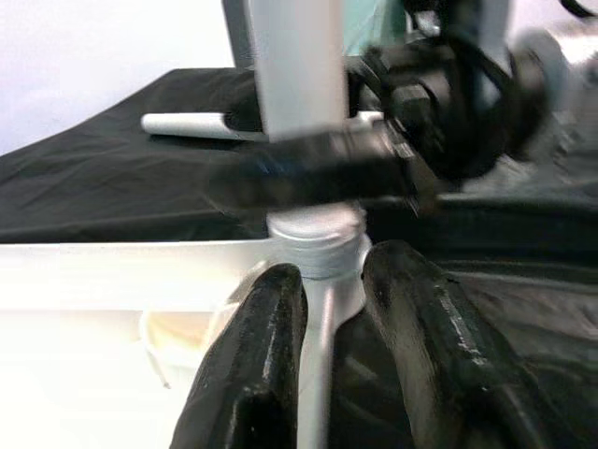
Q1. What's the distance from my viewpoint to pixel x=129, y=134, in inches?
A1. ~18.7 in.

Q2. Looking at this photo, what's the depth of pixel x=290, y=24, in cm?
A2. ~12.8 cm.

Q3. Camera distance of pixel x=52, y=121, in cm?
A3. ~52.9 cm.

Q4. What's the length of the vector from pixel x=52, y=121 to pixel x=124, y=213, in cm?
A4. ~32.6 cm.

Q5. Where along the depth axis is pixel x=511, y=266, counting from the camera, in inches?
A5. ~10.1 in.

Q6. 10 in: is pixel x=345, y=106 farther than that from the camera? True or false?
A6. False.

